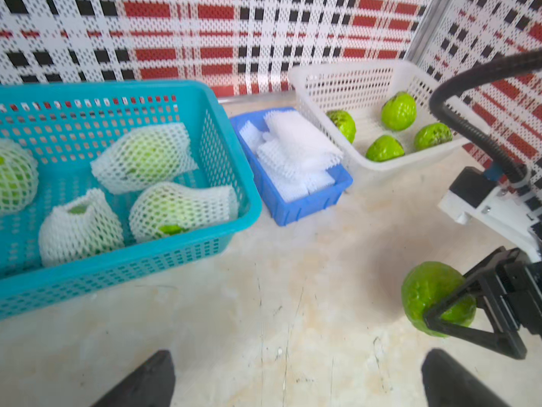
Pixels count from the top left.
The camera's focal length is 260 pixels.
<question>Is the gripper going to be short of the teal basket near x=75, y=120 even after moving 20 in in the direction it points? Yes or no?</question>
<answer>No.</answer>
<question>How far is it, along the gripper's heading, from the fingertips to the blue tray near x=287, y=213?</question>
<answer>Approximately 27.6 cm.</answer>
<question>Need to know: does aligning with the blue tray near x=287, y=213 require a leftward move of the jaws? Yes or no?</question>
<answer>Yes.</answer>
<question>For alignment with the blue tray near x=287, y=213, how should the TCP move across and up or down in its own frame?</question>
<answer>1.5 cm left; 7.6 cm down.</answer>
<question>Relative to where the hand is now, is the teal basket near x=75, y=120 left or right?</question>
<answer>Left.</answer>
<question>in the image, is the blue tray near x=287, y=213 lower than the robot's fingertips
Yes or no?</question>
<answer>No.</answer>
